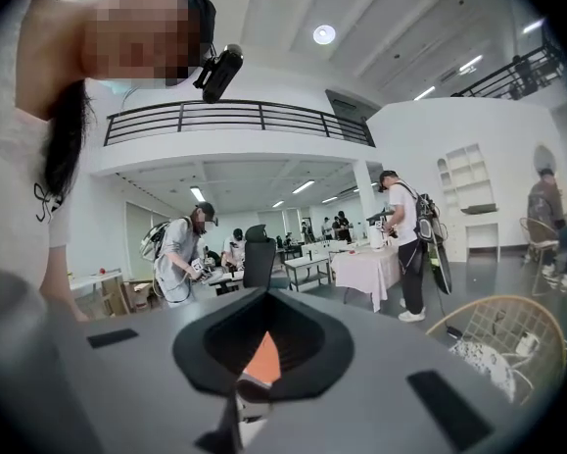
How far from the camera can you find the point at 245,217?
5371 millimetres

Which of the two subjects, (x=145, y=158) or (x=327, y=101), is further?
(x=327, y=101)

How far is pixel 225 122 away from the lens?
213.7 centimetres

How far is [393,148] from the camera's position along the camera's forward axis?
2769mm

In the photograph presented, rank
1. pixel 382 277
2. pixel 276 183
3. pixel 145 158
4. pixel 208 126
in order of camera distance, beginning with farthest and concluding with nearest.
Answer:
pixel 276 183
pixel 208 126
pixel 145 158
pixel 382 277

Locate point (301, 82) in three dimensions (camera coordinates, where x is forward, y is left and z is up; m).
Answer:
(2.804, -0.520, 3.635)

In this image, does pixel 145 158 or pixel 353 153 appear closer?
pixel 145 158

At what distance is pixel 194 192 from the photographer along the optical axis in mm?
3149

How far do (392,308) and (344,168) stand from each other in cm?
350.1

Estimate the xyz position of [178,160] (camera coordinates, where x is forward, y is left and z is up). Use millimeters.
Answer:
(1826, 1603, 1018)

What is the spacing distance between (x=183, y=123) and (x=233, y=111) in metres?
0.941

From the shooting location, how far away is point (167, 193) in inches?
134.12

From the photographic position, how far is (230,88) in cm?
219.6

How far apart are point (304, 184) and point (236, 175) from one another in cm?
189.6

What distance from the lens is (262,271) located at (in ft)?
4.223

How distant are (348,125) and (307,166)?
5.538 feet

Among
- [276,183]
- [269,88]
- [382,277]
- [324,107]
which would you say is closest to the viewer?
[382,277]

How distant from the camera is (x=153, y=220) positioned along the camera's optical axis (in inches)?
146.84

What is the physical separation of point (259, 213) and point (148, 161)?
13.728 feet

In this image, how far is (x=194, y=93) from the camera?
6.363ft

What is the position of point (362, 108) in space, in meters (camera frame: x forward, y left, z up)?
(4.610, -3.314, 4.720)

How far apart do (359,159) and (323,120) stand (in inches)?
48.17

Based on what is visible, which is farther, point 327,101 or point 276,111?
point 327,101
